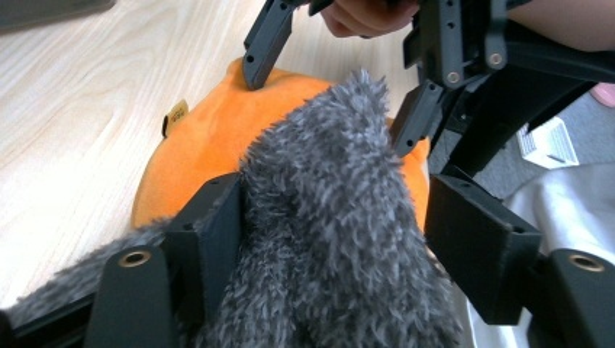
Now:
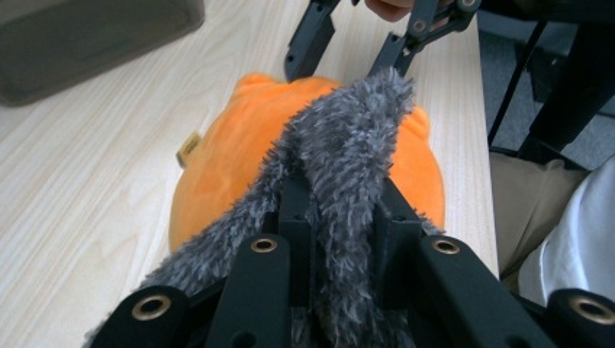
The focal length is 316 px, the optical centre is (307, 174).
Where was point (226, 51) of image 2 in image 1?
[143, 43]
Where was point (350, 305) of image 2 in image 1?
moved
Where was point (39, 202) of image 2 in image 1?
out of view
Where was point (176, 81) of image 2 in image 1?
[69, 72]
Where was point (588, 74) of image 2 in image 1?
[499, 111]
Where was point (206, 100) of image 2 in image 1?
[111, 101]
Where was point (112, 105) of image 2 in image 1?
out of view
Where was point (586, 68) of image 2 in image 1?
[498, 106]
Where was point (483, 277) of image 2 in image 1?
on the gripper
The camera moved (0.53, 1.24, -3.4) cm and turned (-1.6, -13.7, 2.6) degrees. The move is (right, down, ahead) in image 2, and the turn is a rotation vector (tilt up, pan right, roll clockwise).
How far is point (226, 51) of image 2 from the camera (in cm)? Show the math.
In image 1: (143, 43)
Lens distortion: small
Corrected for the turn = (143, 43) rotated by (1.6, 13.7, -2.6) degrees = (223, 50)
Parallax in x = 223 - 226 = -3 px, too small to triangulate
Depth ~ 29.7 cm
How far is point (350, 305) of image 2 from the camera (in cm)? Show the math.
In image 1: it moved, so can't triangulate
Depth ~ 7.6 cm
